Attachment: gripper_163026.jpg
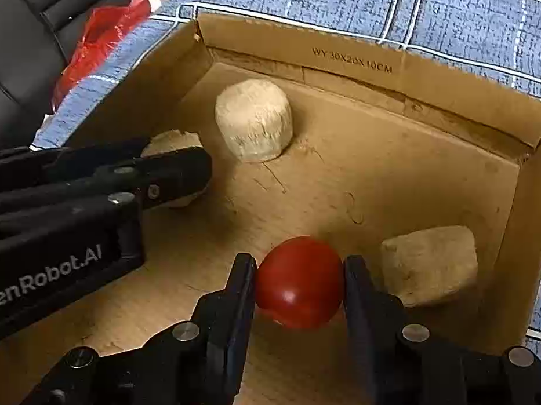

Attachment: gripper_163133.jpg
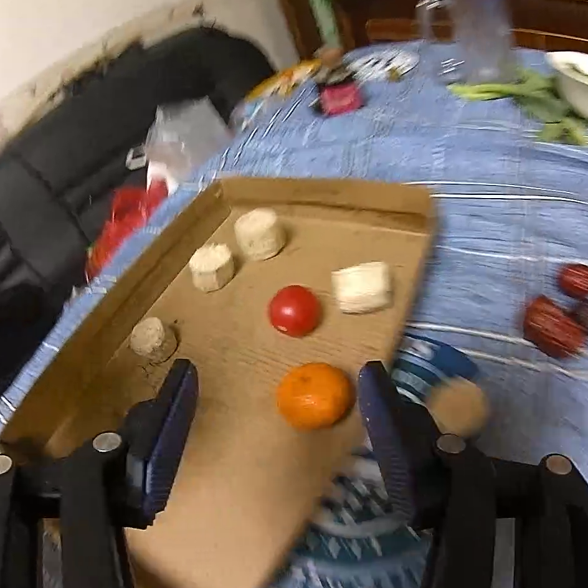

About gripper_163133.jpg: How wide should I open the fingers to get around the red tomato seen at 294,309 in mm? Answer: 33 mm.
